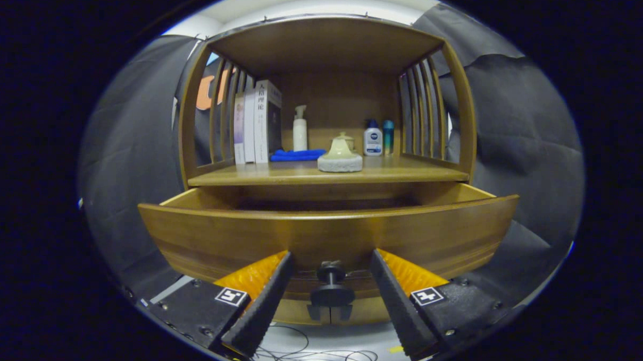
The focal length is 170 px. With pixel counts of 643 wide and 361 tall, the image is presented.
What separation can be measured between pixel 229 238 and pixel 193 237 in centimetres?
5.8

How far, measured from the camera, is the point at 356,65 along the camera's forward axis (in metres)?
0.42

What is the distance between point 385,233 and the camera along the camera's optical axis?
129mm

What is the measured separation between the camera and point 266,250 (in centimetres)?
13.6

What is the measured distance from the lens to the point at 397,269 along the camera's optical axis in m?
0.10

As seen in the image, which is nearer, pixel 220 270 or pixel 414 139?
pixel 220 270

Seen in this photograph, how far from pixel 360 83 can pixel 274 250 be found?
2.322 feet

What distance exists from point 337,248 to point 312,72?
634 millimetres

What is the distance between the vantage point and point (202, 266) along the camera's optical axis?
14.9 centimetres

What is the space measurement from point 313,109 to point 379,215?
0.59 meters

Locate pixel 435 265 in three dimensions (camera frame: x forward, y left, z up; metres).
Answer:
(0.140, -0.129, -0.112)

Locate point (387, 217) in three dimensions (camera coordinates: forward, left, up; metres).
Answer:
(0.126, -0.052, -0.034)

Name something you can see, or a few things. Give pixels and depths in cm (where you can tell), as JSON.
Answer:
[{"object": "folded blue cloth", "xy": [297, 155]}, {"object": "drawer", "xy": [329, 233], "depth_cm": 13.0}, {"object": "pale stone-like domed ornament", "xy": [340, 156]}, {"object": "table", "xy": [329, 174]}, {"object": "white blue-capped bottle", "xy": [372, 138]}, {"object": "white pump bottle", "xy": [300, 129]}]

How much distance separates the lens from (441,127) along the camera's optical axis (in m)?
0.33

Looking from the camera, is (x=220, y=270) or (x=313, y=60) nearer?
(x=220, y=270)

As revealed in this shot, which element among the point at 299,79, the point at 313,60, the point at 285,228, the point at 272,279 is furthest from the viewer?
the point at 299,79

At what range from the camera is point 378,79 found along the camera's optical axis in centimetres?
54.8

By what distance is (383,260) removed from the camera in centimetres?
11.0
